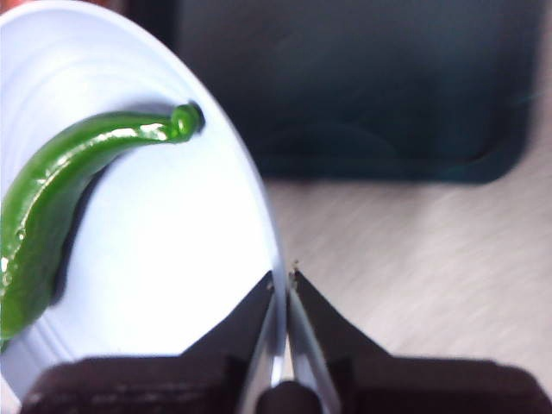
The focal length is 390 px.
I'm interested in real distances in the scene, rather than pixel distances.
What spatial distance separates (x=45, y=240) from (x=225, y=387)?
150 millimetres

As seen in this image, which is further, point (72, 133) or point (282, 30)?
point (282, 30)

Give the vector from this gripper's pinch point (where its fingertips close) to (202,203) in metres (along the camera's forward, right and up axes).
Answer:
(0.025, -0.032, 0.031)

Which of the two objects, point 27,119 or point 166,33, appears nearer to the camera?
point 27,119

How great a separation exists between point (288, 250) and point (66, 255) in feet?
0.388

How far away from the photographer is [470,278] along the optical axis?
191mm

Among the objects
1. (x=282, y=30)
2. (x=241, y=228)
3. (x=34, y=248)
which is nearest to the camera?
(x=241, y=228)

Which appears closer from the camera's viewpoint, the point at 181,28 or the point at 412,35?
the point at 412,35

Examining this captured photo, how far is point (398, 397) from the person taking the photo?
5.3cm

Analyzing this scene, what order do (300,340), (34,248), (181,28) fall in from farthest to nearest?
1. (181,28)
2. (34,248)
3. (300,340)

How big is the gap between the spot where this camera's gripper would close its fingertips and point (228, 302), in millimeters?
35

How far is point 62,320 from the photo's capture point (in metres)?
0.191

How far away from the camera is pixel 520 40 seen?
178 mm

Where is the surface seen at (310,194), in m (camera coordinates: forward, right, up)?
(0.231, 0.017, 0.007)

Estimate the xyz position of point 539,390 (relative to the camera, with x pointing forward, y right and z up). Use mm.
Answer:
(53, 35, -26)

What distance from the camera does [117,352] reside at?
0.179 m

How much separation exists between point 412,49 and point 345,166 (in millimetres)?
69

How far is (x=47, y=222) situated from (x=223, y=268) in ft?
0.271

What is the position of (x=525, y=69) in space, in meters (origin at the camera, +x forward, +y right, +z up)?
(0.177, 0.110, 0.062)

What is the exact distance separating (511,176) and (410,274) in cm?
6.7

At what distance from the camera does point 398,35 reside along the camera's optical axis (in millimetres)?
205

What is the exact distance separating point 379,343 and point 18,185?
189mm

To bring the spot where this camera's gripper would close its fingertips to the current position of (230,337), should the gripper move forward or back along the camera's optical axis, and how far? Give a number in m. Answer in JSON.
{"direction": "back", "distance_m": 0.037}

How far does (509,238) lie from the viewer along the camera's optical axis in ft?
0.604

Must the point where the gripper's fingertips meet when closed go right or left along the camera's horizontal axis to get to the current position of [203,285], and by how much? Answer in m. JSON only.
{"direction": "left", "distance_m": 0.032}

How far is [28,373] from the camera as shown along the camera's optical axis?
187 millimetres

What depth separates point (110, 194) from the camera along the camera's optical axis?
169 millimetres
